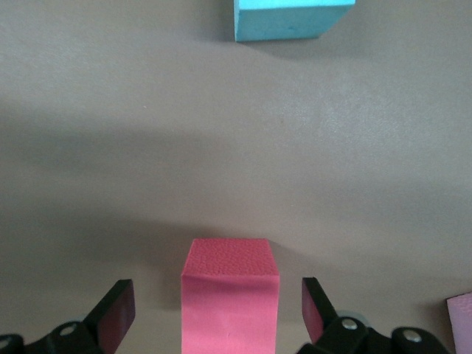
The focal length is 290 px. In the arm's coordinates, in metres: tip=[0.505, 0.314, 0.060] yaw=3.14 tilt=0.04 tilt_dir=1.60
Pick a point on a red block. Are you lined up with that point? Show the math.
Red block: pixel (230, 296)
Spot straight below the gripper: (219, 280)
Offset right in the image ≈ 0.007 m
Offset up in the image ≈ -0.009 m
Image right, in the arm's axes = (cos(yaw), sin(yaw)) = (cos(3.14), sin(3.14)) = (-1.000, 0.002)
Image up, in the arm's axes = (-sin(yaw), cos(yaw)) = (-0.002, -1.000)
Move = offset right · image right + offset up · image up = 0.007 · (-1.000, 0.002) + (-0.009) · (-0.002, -1.000) = (-0.007, 0.009) m
New position = tip + move = (0.505, 0.314) + (-0.007, 0.009) = (0.498, 0.323) m
Length of the move = √((-0.007)² + 0.009²) = 0.011 m
Lined up (within 0.02 m)? 0.011 < 0.02, so yes
